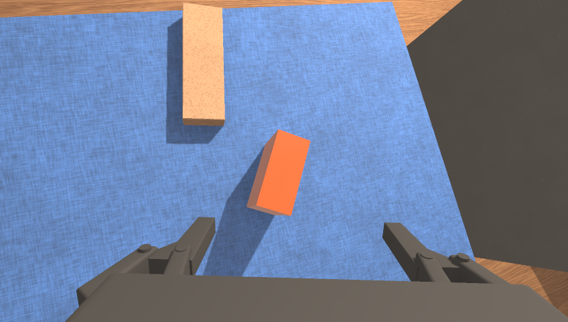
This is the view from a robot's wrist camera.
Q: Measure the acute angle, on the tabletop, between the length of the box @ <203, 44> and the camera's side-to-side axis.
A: approx. 87°
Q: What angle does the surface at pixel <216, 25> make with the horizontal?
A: approx. 0°
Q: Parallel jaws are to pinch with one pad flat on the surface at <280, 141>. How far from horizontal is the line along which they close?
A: approx. 90°
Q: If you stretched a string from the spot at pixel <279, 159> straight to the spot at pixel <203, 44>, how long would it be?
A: approx. 191 mm
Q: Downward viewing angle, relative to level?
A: approx. 71°
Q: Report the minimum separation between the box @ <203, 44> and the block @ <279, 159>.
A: approx. 63 mm
